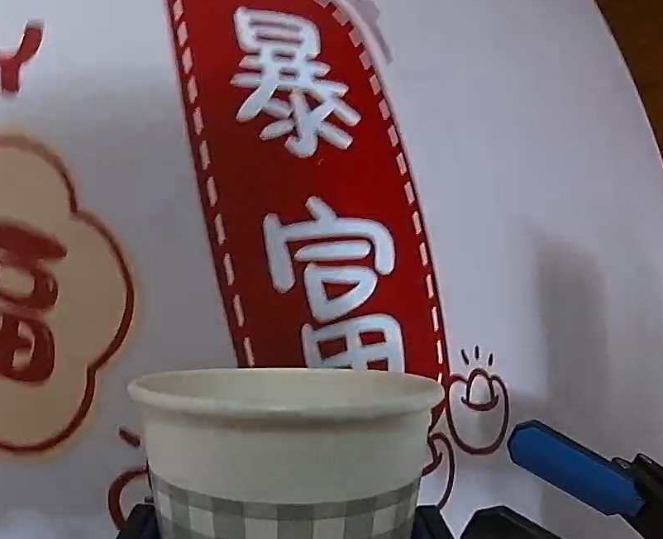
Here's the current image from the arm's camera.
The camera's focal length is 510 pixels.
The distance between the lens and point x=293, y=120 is 187 mm.
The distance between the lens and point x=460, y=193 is 233 mm.
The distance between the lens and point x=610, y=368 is 292 mm.
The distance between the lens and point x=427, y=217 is 215 mm.
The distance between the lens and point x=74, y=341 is 125 mm.
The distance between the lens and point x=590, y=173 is 337 mm.
